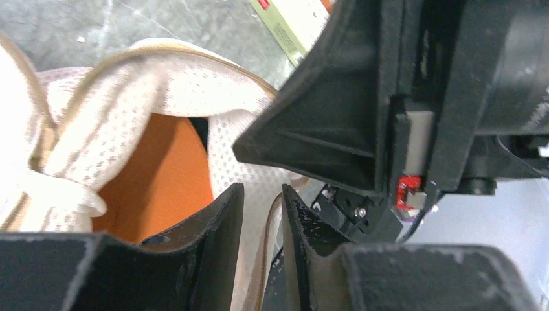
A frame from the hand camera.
> In the actual world, point (296, 214) is how far from point (206, 245)? In centimetres, please. Roughly is fine. Say it as you would aloud.
four centimetres
> What's the depth of point (206, 245) in this frame? In centimetres, please. Roughly is fine. Say it as you would aloud.
seven centimetres
> How far off is point (296, 214) from whoever took this picture? In centimetres, please. Roughly is fine. Say it as you would aloud.
ten centimetres
> depth from camera for point (343, 53)
In centimetres, please. Roughly is fine. Say it as you would aloud.
nine centimetres
> Tell me: point (259, 57) or point (508, 293), which is nearer the camera?
point (508, 293)
> How far from the camera would you say point (491, 168) is? In centimetres, please. Roughly is fine. Say it as you would aloud.
twenty-two centimetres
> Looking at this photo, what's the depth of point (544, 115)? In centimetres, please. Roughly is fine. Say it as you would aloud.
eight centimetres
> Report the point-to-point distance between point (343, 53) and point (544, 115). In centimetres, please. Roughly is fine. Say it as you would aloud.
six centimetres
